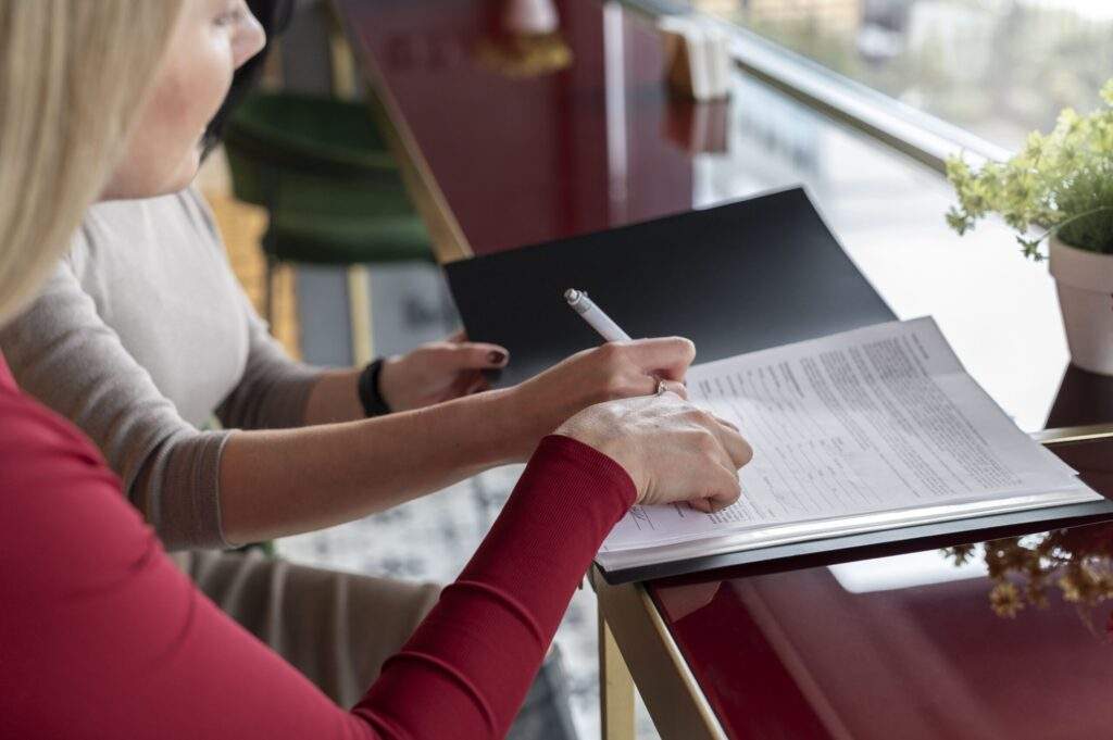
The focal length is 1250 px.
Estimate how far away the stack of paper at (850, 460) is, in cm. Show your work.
Opposite edges: (597, 561), (1090, 488)
True span ≈ 33.0 cm
Span in the image = √((1090 - 597)² + (561 - 488)²) = 498 px
Distance from the camera = focal length × true span / span in the image = 1250 × 33.0 / 498 = 82.8 cm
